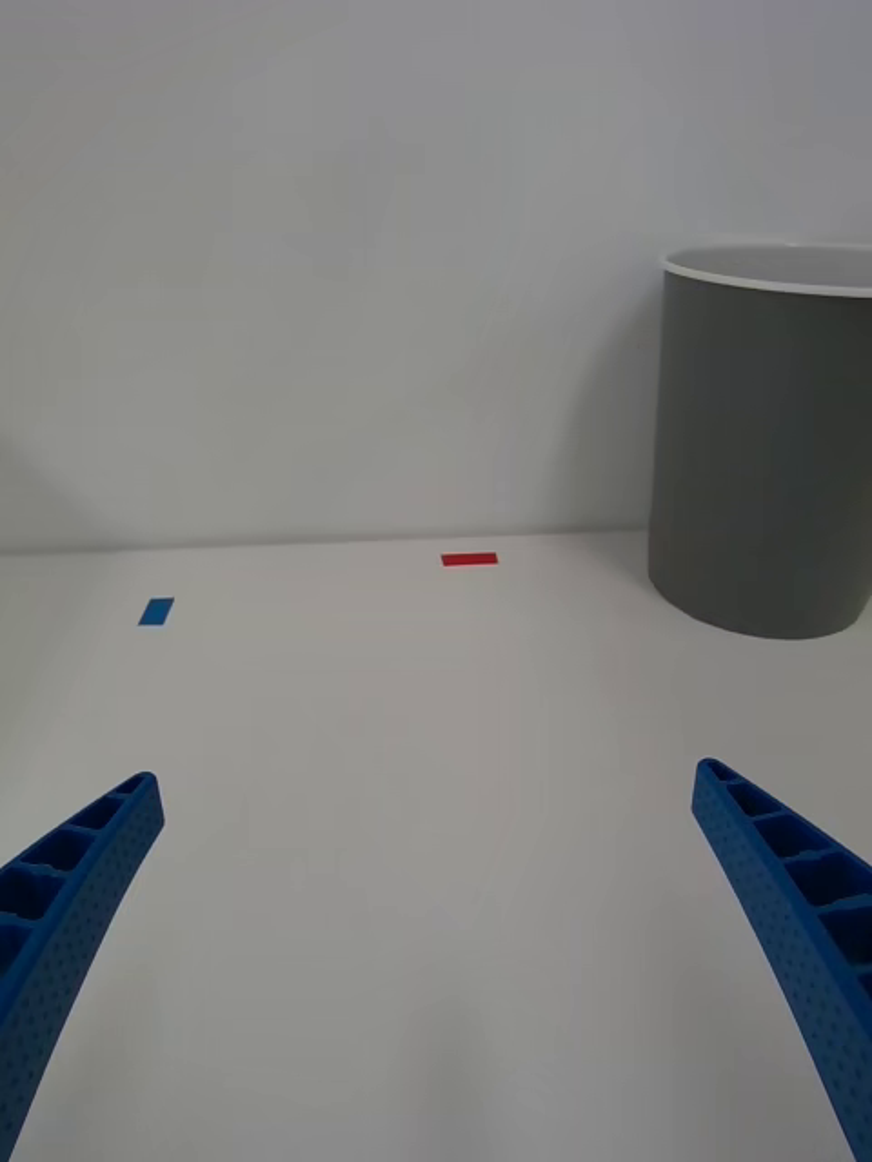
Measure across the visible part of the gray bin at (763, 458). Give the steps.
Actual size ≈ 28.4 cm
Edge pixels: (760, 246), (760, 634)
Size in the image = 634 - 246 = 388 px
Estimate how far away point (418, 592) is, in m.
0.557
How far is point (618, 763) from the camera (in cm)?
39.2
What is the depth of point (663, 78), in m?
0.462
